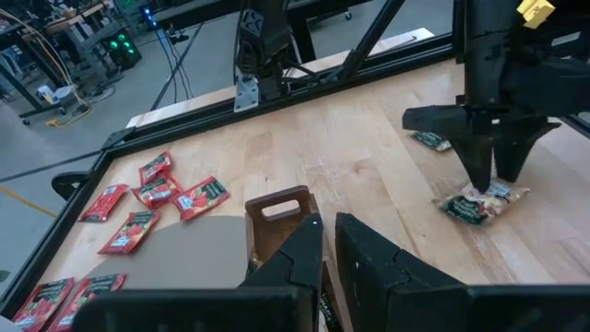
**Question:** Checking: how far is the red packet @ x=207, y=194 from my camera right now? Answer in a sentence.
**Answer:** Relative to the camera, the red packet @ x=207, y=194 sits at a depth of 44.0 centimeters.

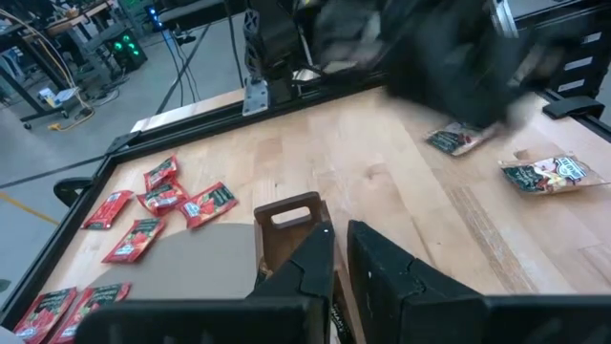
**Question:** Checking: how far is the packet @ x=147, y=227 from my camera right now? Answer in a sentence.
**Answer:** Relative to the camera, the packet @ x=147, y=227 sits at a depth of 43.7 centimeters.

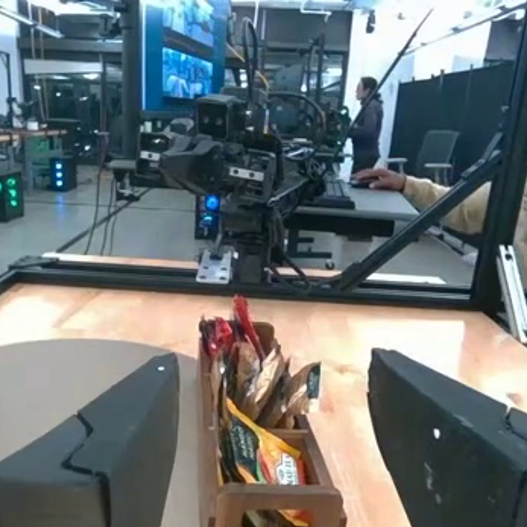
**Question:** Checking: how far is the wooden organizer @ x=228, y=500 from my camera right now? Answer in a sentence.
**Answer:** Relative to the camera, the wooden organizer sits at a depth of 25.7 centimeters.

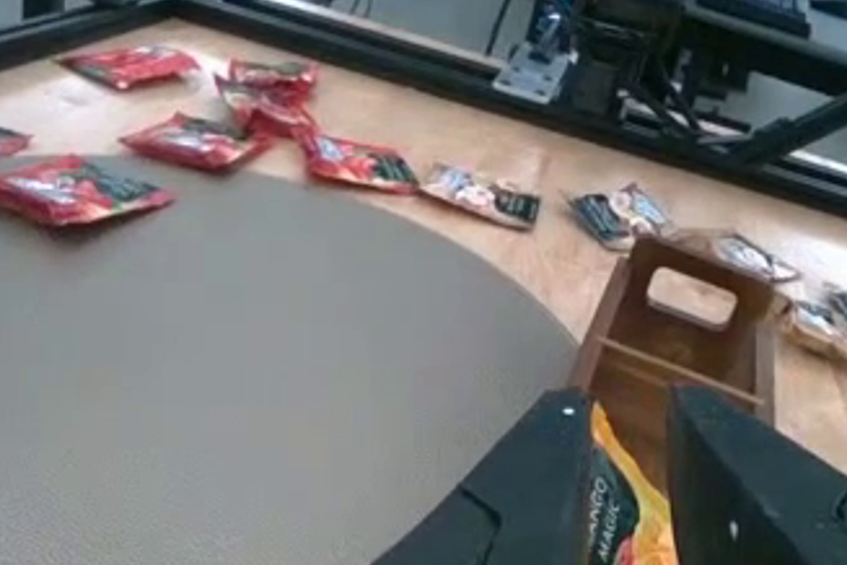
**Question:** Checking: how far is the packet @ x=55, y=190 from my camera right now? Answer in a sentence.
**Answer:** Relative to the camera, the packet @ x=55, y=190 sits at a depth of 40.2 centimeters.

